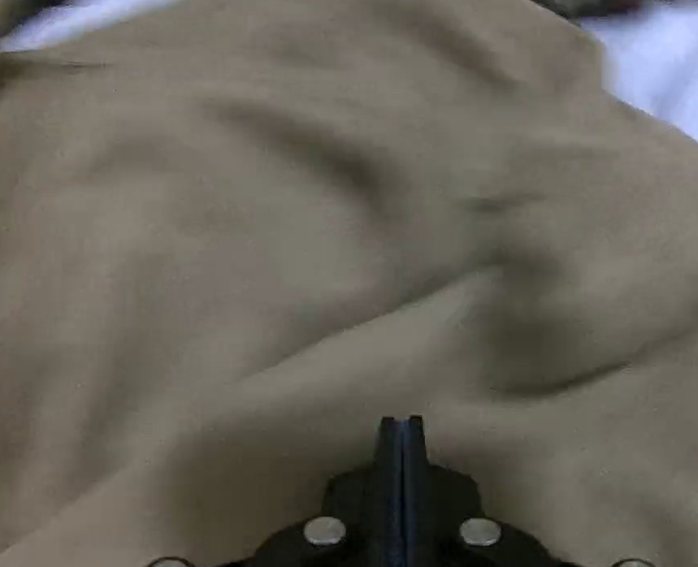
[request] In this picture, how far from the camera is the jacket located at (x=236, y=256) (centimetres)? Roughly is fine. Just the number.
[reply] 12
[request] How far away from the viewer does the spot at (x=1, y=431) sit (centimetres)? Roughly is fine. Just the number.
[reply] 11
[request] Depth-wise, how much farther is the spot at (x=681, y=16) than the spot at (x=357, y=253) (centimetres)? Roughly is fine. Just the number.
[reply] 3
